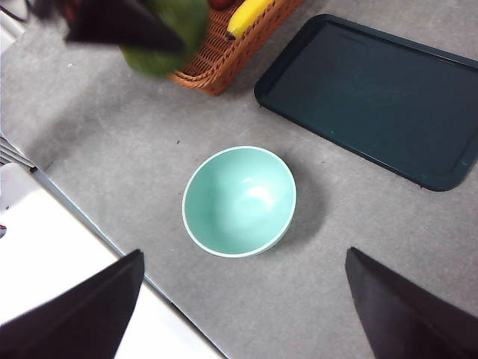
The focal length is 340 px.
How far ahead of the fingertips, along the approach axis, is the bowl at x=239, y=200? Reply in plain English.
25.4cm or so.
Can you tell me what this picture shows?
A mint-green bowl and a dark tray sit on a grey surface, with part of a wicker basket of produce at the top and dark gripper fingers at the bottom.
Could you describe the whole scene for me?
The camera looks down on a grey surface holding an empty mint-green bowl, with a dark rectangular tray at the upper right. At the top, a blurry dark shape is by a green object next to a wicker basket with red and yellow items in it. Two dark gripper fingers reach in from the bottom, and there is a white area at the lower left.
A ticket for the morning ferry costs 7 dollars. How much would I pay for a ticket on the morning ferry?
7 dollars
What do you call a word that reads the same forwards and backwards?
It's called a palindrome.
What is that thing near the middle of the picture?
It's a mint-green bowl.
